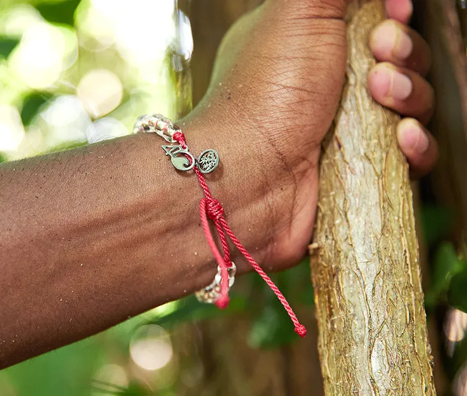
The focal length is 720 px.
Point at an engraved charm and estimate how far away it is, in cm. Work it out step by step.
Location: (180, 157)
Opposite edges: (161, 145), (193, 167)
Span in pixels = sqrt((193 - 161)^2 + (167 - 145)^2) = 39 px
True span ≈ 1.5 cm
Depth = focal length * true span / span in pixels = 720 * 1.5 / 39 = 27.7 cm
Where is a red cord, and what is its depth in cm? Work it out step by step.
Location: (225, 262)
Opposite edges: (173, 134), (300, 335)
Span in pixels = sqrt((300 - 173)^2 + (335 - 134)^2) = 238 px
True span ≈ 9.1 cm
Depth = focal length * true span / span in pixels = 720 * 9.1 / 238 = 27.5 cm
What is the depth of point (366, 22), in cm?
30.2
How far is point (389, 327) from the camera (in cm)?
25.7
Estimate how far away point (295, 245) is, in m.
0.301
